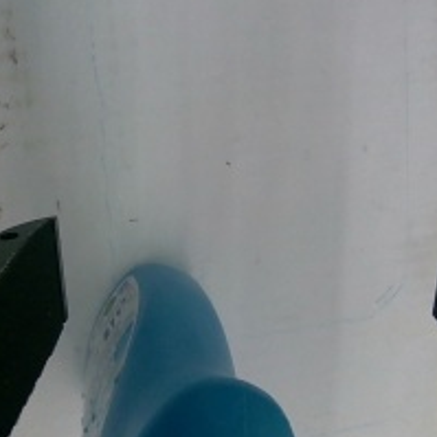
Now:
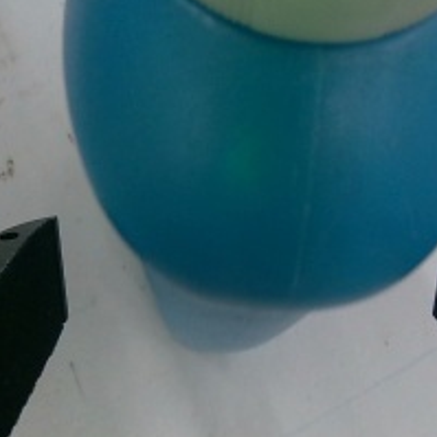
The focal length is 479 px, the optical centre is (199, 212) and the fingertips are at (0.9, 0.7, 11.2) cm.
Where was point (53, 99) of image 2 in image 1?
[55, 162]
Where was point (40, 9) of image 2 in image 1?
[70, 57]
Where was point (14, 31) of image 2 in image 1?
[37, 72]
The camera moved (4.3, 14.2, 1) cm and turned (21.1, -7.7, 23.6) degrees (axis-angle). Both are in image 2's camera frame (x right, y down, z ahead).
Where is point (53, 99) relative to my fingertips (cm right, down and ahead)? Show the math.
Match in image 1: (55, 162)
Lens distortion: small
Without the rotation = (55, 162) rotated by (-21.1, 7.7, -23.6) degrees = (145, 387)
Shift in y = 387 − 99 = 288 px
Pixels from centre = 387 − 212 = 175 px
Depth = (focal length × move down − pixels from centre × move ahead) ÷ shift = (479 × 14.2 − 175 × 1) ÷ 288 = (6801.8 − 175) ÷ 288 = 6626.8 ÷ 288 = 23.0 cm
Right of the camera = (x − centre x) × depth ÷ focal length = (53 − 199) × 23.0 ÷ 479 = -7.0 cm
Down from the camera = (y − centre y) × depth ÷ focal length = (99 − 212) × 23.0 ÷ 479 = -5.4 cm
Offset = (right, down, depth) − fingertips = (-7.0, -5.4, 23.0) − (0.9, 0.7, 11.2) = (-7.9, -6.1, 11.8) cm
If I closed now, would that point be between the fingertips? no
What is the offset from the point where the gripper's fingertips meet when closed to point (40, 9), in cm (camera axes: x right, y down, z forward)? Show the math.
Match in image 1: (70, 57)
Lens distortion: small
Without the rotation = (70, 57) rotated by (-21.1, 7.7, -23.6) degrees = (126, 283)
Shift in y = 283 − 9 = 274 px
Pixels from centre = 283 − 212 = 71 px
Depth = (focal length × move down − pixels from centre × move ahead) ÷ shift = (479 × 14.2 − 71 × 1) ÷ 274 = (6801.8 − 71) ÷ 274 = 6730.8 ÷ 274 = 24.6 cm
Right of the camera = (x − centre x) × depth ÷ focal length = (40 − 199) × 24.6 ÷ 479 = -8.2 cm
Down from the camera = (y − centre y) × depth ÷ focal length = (9 − 212) × 24.6 ÷ 479 = -10.4 cm
Offset = (right, down, depth) − fingertips = (-8.2, -10.4, 24.6) − (0.9, 0.7, 11.2) = (-9.1, -11.1, 13.4) cm
If I closed now, would that point be between the fingertips? no
